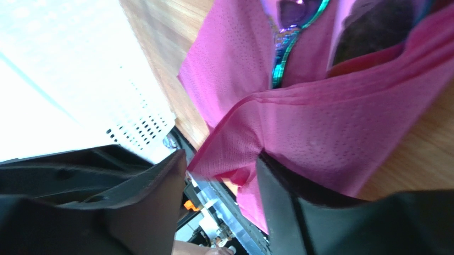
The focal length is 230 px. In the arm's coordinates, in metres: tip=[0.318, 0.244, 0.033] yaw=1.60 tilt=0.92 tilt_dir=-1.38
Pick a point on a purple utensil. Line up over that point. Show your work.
Purple utensil: at (280, 53)
Spot straight below the gripper: (223, 153)
Error right in the picture ~ 0.013 m
Error up in the picture ~ 0.082 m
Picture right, in the arm's axes = (cos(yaw), sin(yaw)) = (cos(1.60), sin(1.60)) = (-0.029, 1.000)
Picture up, in the arm's axes = (-sin(yaw), cos(yaw)) = (-1.000, -0.029)
Move = error right * picture right + error up * picture up = 0.013 * (-0.029, 1.000) + 0.082 * (-1.000, -0.029) = (-0.082, 0.011) m
Goal = tip + move = (0.318, 0.244) + (-0.082, 0.011) = (0.236, 0.255) m
Distance to move = sqrt((-0.082)**2 + 0.011**2) = 0.083 m
Lined up before the move (within 0.02 m)? 0.083 >= 0.02, so no
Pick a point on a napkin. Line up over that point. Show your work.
Napkin: at (319, 122)
Spot straight below the gripper: (223, 153)
Error right in the picture ~ 0.038 m
Error up in the picture ~ 0.069 m
Picture right, in the arm's axes = (cos(yaw), sin(yaw)) = (cos(1.60), sin(1.60)) = (-0.029, 1.000)
Picture up, in the arm's axes = (-sin(yaw), cos(yaw)) = (-1.000, -0.029)
Move = error right * picture right + error up * picture up = 0.038 * (-0.029, 1.000) + 0.069 * (-1.000, -0.029) = (-0.070, 0.036) m
Goal = tip + move = (0.318, 0.244) + (-0.070, 0.036) = (0.248, 0.280) m
Distance to move = sqrt((-0.070)**2 + 0.036**2) = 0.079 m
Lined up before the move (within 0.02 m)? 0.079 >= 0.02, so no
